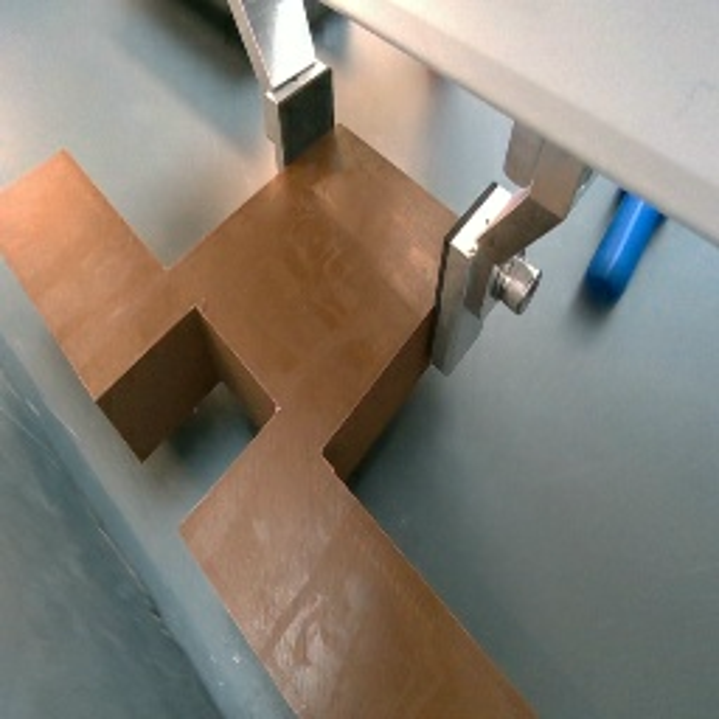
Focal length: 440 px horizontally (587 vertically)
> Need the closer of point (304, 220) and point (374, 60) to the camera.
Point (304, 220)
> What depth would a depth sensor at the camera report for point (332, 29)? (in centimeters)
25.7 centimetres
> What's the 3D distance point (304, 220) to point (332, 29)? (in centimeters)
16.0 centimetres
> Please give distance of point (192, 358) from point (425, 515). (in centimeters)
8.3 centimetres
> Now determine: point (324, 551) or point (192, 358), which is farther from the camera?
Point (192, 358)
